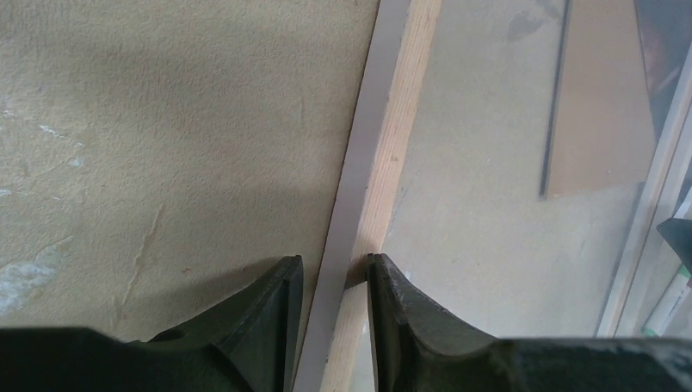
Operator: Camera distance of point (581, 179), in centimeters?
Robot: I'd say 26.8 cm.
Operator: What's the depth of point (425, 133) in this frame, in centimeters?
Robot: 18.1 cm.
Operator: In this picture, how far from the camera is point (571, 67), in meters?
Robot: Roughly 0.233 m from the viewpoint.
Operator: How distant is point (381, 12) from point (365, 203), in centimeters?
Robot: Straight line: 8.0 cm.
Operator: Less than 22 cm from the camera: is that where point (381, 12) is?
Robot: Yes
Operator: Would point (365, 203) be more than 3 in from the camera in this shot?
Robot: Yes
